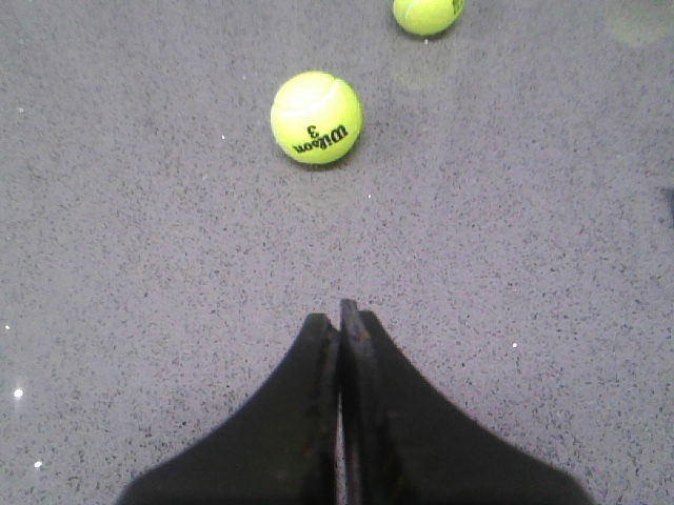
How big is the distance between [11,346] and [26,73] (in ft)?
0.870

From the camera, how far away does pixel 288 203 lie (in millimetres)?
379

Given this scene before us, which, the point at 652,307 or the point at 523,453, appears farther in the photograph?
the point at 652,307

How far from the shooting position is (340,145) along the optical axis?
0.366 metres

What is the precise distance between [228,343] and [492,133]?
257 mm

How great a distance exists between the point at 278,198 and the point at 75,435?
0.194 metres

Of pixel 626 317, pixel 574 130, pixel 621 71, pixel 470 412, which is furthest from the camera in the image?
pixel 621 71

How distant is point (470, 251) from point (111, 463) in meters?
0.250

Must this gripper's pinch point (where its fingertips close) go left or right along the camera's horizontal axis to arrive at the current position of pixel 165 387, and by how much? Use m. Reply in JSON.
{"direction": "left", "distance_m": 0.100}

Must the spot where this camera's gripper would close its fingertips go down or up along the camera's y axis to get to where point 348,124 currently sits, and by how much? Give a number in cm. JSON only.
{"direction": "up", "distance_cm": 10.7}

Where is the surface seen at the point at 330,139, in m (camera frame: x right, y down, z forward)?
(-0.005, -0.064, 0.358)

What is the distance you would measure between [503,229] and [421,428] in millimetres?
313

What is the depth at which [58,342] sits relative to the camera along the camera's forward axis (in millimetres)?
324

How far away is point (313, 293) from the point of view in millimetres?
339

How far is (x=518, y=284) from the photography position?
0.339 meters

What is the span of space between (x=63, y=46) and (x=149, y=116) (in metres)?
0.134

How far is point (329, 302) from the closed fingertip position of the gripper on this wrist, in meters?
0.219

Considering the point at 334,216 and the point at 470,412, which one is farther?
the point at 334,216

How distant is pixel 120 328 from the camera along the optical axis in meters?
0.328

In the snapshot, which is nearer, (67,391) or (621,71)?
(67,391)

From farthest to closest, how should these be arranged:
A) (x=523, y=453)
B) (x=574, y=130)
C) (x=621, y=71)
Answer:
1. (x=621, y=71)
2. (x=574, y=130)
3. (x=523, y=453)

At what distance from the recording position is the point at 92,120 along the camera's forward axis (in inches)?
16.92

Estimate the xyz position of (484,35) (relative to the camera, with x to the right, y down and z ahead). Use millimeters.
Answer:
(135, -180, 480)

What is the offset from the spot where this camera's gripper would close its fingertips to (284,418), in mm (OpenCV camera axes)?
(-7, -8, -45)

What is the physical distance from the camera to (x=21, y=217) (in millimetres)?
377

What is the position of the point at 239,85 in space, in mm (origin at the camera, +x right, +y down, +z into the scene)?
(-84, -126, 449)

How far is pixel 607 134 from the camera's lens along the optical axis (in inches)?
16.09
